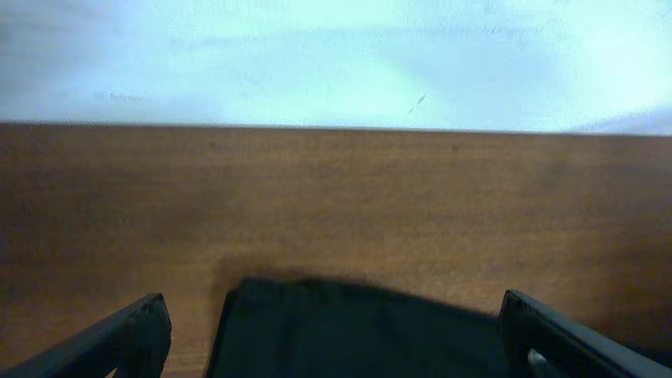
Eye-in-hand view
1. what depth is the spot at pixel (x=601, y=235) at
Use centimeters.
26.2 centimeters.
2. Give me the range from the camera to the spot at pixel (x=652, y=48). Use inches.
About 8.6 inches from the camera.
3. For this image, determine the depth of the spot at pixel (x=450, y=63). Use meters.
About 0.207 meters.
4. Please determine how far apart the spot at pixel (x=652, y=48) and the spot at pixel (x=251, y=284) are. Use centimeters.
Straight line: 29.3 centimeters.
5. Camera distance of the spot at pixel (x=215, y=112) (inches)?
8.7 inches or so.
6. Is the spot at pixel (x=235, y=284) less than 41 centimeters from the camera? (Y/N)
Y
